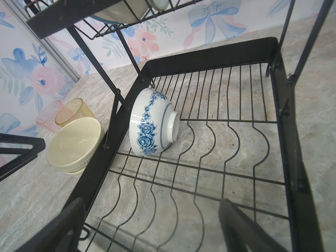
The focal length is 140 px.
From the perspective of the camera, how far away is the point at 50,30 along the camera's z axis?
13.3cm

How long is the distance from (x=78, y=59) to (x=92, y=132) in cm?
52.5

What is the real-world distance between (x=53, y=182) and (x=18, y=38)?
0.588 metres

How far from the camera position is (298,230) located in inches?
6.12

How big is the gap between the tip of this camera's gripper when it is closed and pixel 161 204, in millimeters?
158

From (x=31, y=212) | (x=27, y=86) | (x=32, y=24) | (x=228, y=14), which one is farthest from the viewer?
(x=27, y=86)

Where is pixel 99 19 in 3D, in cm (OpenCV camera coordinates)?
(-7.2, -10.4, 14.0)

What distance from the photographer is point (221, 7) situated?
0.428 m

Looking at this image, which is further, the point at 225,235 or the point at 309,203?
the point at 309,203

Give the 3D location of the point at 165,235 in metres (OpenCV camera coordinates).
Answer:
(-0.005, 0.151, 0.209)

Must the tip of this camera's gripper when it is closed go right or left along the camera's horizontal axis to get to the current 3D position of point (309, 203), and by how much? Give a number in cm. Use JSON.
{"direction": "right", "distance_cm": 13.9}

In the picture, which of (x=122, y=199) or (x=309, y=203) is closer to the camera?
(x=309, y=203)

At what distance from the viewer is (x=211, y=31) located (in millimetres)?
475

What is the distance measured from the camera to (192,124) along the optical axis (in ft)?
1.006

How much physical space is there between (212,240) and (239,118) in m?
0.193

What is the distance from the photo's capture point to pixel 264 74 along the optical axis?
32.9 cm

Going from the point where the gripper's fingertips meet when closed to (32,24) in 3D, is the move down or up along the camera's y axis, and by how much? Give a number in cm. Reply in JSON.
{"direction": "up", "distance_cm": 15.0}

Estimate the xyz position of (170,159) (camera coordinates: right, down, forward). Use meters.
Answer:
(0.002, 0.061, 0.275)

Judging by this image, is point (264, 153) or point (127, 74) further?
point (127, 74)

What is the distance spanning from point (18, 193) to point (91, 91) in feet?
1.253

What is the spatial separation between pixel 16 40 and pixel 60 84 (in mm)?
213

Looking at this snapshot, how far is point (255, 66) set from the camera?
349 millimetres

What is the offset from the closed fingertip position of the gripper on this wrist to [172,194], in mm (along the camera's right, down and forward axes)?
(18, 57, 145)

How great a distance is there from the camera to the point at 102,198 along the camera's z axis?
269 millimetres

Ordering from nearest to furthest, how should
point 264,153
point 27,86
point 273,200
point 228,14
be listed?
1. point 273,200
2. point 264,153
3. point 228,14
4. point 27,86

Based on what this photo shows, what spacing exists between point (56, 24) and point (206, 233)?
0.289 m

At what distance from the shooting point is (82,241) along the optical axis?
23.2 cm
